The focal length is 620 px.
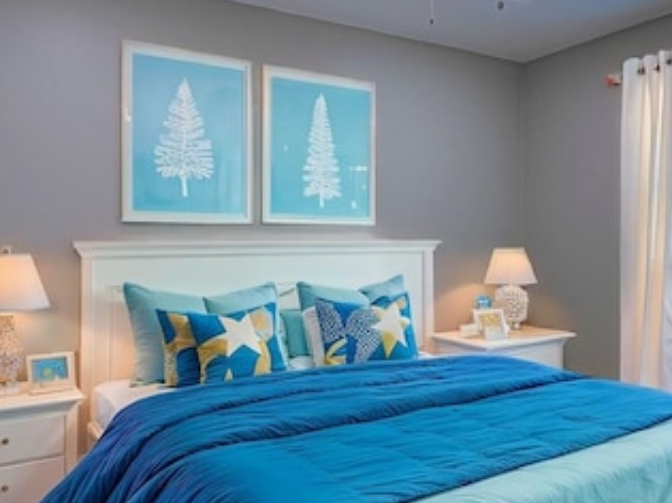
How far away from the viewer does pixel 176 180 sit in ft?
11.0

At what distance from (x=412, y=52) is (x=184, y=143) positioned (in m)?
1.69

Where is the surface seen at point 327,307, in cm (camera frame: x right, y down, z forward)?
(-3, 28, 309)

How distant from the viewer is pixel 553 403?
85.4 inches

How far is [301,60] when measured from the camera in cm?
369

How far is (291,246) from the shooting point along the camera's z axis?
11.6ft

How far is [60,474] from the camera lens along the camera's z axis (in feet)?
8.93

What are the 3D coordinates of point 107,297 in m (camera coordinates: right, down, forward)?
(-1.10, 0.22, 3.12)

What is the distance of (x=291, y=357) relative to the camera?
317cm

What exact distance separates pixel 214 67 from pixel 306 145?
67cm

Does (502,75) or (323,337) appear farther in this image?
(502,75)

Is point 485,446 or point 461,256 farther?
point 461,256

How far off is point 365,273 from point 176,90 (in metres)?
1.51

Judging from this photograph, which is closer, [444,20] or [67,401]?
[67,401]

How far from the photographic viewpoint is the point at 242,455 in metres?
1.72

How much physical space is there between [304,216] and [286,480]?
2288 mm

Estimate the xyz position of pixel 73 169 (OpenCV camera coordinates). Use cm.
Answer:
(-127, -41, 313)

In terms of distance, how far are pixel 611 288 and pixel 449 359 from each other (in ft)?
5.28

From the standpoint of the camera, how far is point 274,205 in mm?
3595

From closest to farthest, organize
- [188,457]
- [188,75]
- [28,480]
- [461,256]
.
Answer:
1. [188,457]
2. [28,480]
3. [188,75]
4. [461,256]

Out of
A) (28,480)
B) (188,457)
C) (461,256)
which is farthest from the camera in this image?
(461,256)

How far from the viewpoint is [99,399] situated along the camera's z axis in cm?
287

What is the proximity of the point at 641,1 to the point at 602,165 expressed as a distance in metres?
1.05
